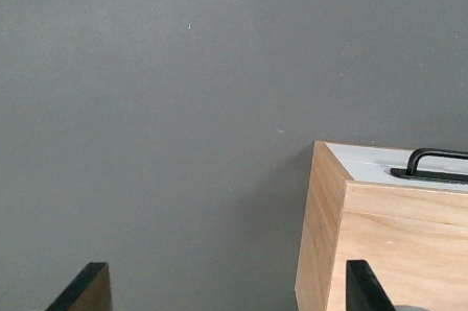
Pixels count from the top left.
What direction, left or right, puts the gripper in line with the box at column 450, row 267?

right

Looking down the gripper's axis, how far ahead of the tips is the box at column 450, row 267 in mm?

Close to 265 millimetres.

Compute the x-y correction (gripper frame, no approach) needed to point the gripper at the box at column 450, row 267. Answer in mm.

It's 222 millimetres right and 106 millimetres down in the gripper's frame.

